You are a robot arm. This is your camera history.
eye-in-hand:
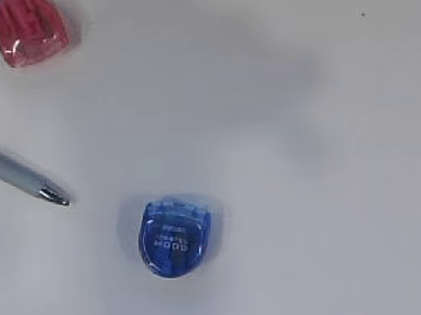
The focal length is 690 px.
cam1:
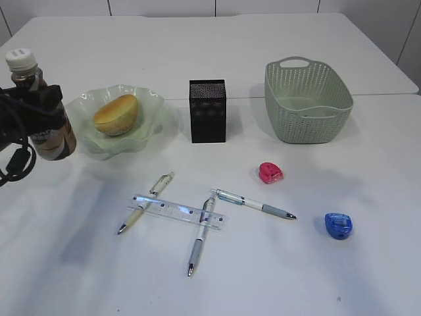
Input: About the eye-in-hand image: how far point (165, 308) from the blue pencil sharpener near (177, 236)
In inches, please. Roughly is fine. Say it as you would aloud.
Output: two inches
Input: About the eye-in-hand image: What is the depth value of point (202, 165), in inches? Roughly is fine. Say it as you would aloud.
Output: fifteen inches
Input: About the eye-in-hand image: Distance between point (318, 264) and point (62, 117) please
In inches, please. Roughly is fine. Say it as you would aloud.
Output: seven inches
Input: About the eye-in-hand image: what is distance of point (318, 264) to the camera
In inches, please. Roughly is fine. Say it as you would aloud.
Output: fifteen inches
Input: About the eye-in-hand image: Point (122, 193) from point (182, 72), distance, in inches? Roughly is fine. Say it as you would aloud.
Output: three inches
